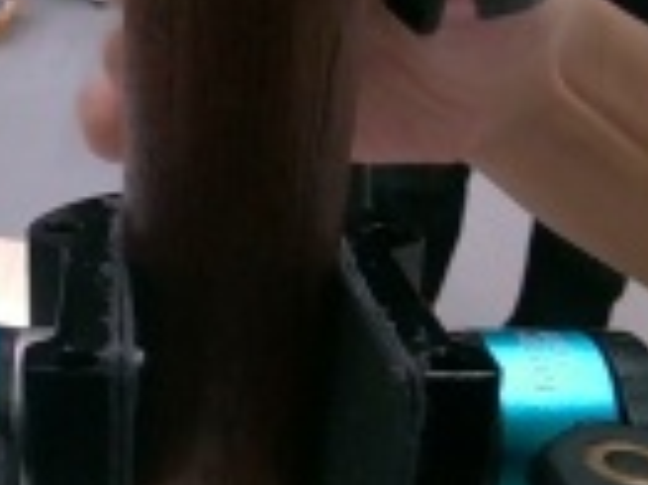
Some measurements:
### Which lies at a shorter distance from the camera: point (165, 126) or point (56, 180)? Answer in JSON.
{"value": "point (165, 126)"}

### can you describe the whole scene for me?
a dark brown cylindrical object stands upright between two black jaws, with a shiny blue part on the right. a bare hand and forearm are right behind it, and the background is pale grey with some dark shapes. the whole image is quite blurry.

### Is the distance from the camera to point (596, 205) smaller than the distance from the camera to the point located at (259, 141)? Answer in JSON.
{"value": false}

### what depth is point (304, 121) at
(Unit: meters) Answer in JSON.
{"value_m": 0.080}

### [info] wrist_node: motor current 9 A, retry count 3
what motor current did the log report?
the log reported a motor current of 9 A.

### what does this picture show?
a close-up of a dark brown, wood-like cylinder between two black gripper jaws, with a person's hand behind it.

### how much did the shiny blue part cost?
can't tell from a photo

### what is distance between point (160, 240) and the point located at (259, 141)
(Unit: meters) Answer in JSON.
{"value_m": 0.011}

